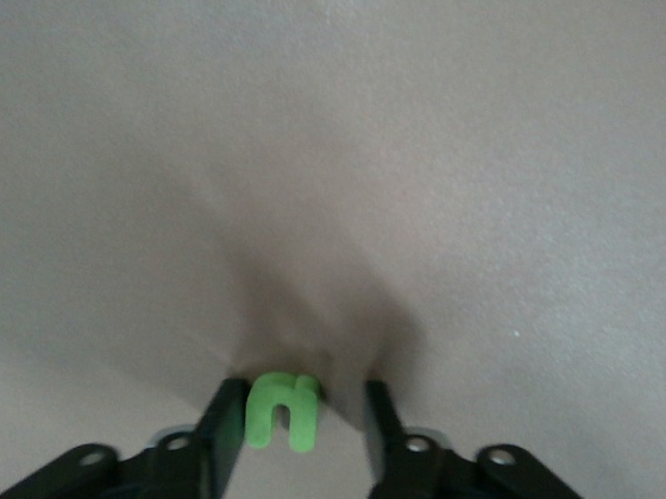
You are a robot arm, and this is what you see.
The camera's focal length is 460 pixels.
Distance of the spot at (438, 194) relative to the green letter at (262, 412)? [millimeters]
About 89 millimeters.
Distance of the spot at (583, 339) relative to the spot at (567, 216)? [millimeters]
About 40 millimeters.
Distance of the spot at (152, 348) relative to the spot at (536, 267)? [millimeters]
About 126 millimeters.
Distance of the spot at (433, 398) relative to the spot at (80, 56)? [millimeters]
About 151 millimeters.
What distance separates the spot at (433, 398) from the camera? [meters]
About 0.152 meters.
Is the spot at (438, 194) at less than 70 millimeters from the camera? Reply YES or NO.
NO.
